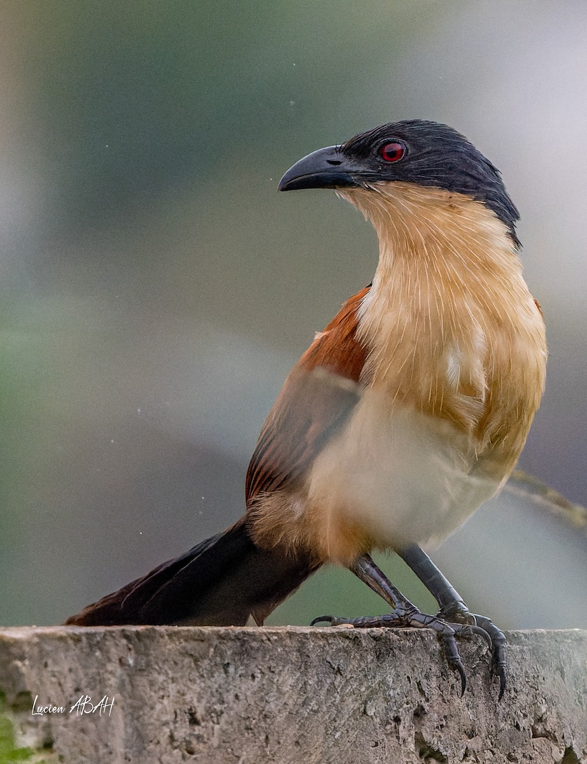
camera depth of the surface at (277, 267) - 0.427 m
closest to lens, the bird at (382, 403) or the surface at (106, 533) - the bird at (382, 403)
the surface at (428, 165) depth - 0.373 m
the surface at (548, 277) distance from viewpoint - 0.414 m
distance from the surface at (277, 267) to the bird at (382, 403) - 0.106 m
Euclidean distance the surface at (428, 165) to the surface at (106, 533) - 0.180 m
